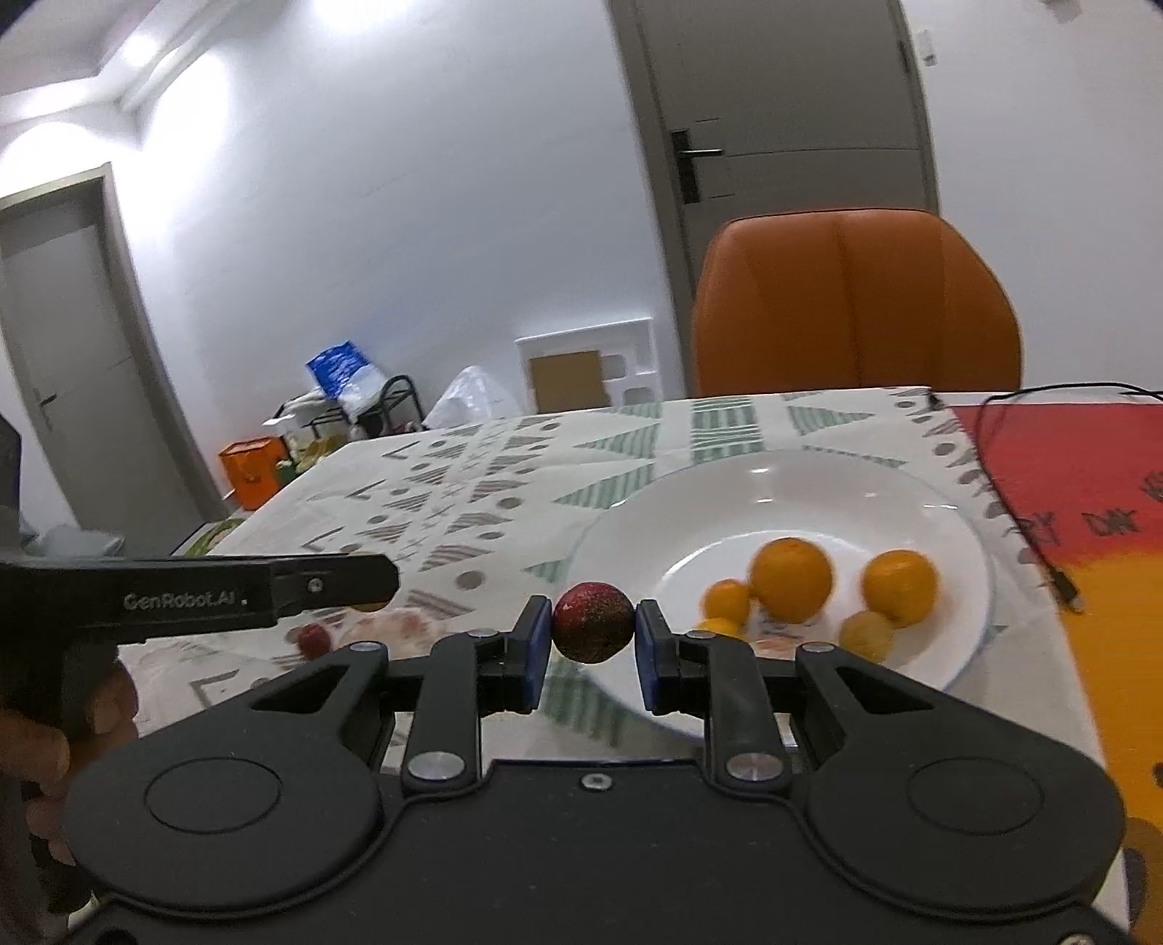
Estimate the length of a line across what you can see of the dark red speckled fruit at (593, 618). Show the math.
Actual span ≈ 2.1 cm
Edges: (593, 582), (593, 664)
Span in pixels = 664 - 582 = 82 px
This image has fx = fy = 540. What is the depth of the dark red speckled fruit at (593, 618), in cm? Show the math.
Depth = focal length · actual span / span in pixels = 540 · 2.1 / 82 = 13.8 cm
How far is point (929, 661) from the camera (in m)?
0.181
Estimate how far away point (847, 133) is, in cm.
122.7
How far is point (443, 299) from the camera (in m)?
1.789
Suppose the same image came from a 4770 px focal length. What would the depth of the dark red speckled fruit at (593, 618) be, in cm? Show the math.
Depth = focal length · actual span / span in pixels = 4770 · 2.1 / 82 = 122.2 cm
